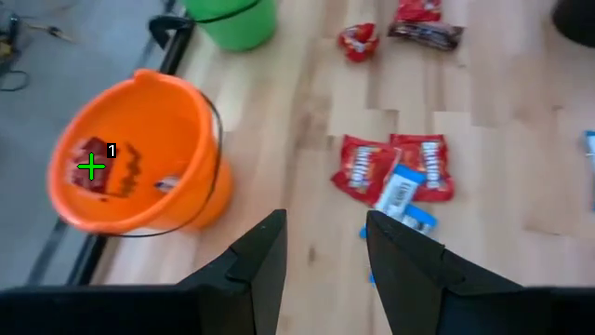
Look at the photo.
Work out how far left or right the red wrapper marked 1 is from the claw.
0.238 metres left.

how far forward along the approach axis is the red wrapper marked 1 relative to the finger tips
0.210 metres.

